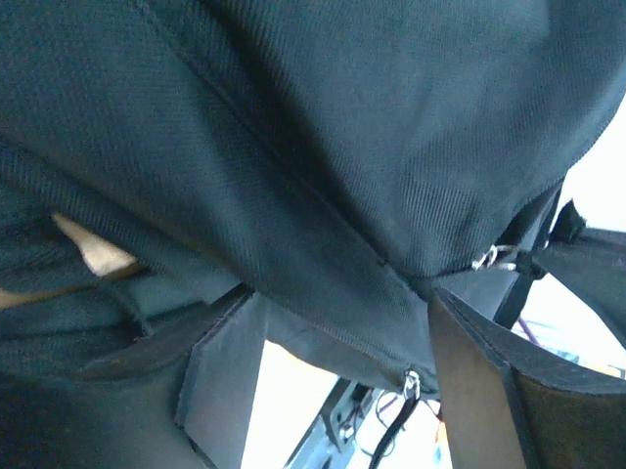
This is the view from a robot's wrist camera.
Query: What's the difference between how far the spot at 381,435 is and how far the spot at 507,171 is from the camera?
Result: 28.4 centimetres
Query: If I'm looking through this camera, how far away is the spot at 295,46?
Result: 8.5 centimetres
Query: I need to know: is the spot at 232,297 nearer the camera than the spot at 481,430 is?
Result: no
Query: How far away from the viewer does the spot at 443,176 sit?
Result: 13.2 centimetres
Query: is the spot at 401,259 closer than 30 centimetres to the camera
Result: yes
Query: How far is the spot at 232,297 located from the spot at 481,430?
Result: 7.2 centimetres
